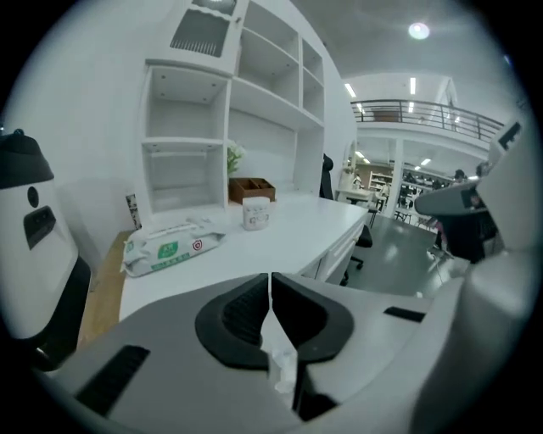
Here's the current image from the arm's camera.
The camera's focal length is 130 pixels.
Prompt: Estimate the distance between the camera and the point at <174, 211>. (in inches)
Response: Around 15.9 in.

Prompt: Can you tell if the point at <263, 192> is more than 16 in away from the camera? True or false?
Response: True

Prompt: How distant is the point at <174, 211> from the point at <294, 129>? (in inches)
Response: Approximately 37.3 in.

Prompt: What is the distance between the camera and the point at <326, 178>? (in inches)
Response: Depth: 50.4 in.

Prompt: From where the camera sits, does the point at <334, 148> lie nearer than the point at <226, 250>? True or false?
Response: False

Prompt: Let me know the depth of the point at <166, 212>. (in inches)
Response: 15.4 in, roughly.

